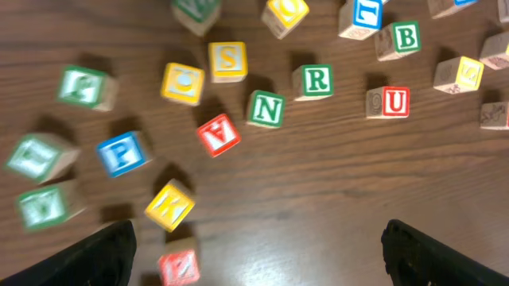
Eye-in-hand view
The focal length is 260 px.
width check, the yellow-topped cube @ <184, 78> vs 2 in: is it wider
Reply YES or NO.
NO

If I'm looking through this camera, how far away is the green-topped cube @ <89, 88>, in inches? Roughly is fine. Leave out the unit.
8

Estimate the camera's range to the yellow-topped cube @ <184, 78>. [inches] Roughly is fine. Leave out the unit.
9

